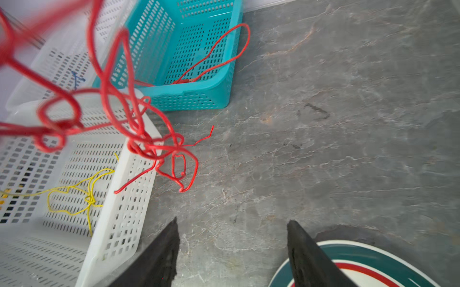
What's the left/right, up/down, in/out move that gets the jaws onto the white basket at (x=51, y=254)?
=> 28.6 cm to the left, 18.4 cm down, 9.3 cm forward.
